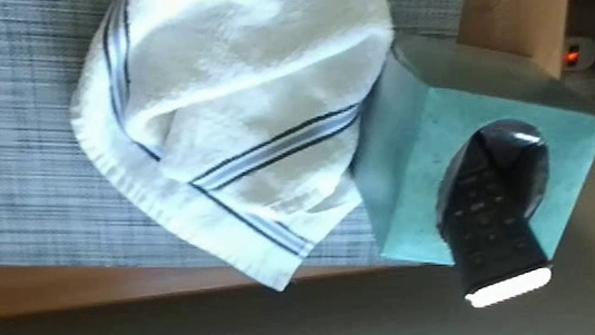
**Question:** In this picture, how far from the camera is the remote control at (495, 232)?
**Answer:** It's 18.8 in away.

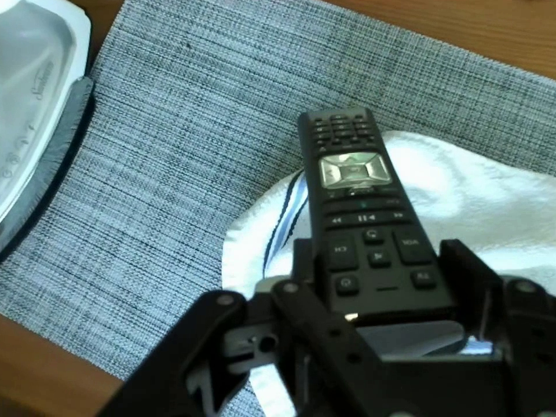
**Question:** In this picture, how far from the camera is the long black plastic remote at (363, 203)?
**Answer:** It's 6.8 in away.

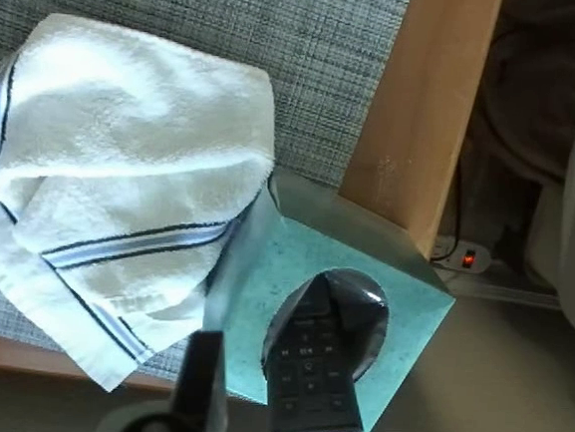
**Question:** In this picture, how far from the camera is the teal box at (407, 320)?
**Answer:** It's 16.3 in away.

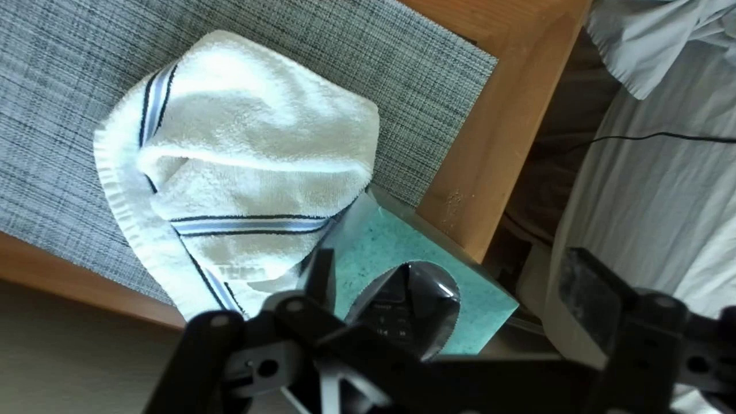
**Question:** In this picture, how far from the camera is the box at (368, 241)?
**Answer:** It's 10.1 in away.

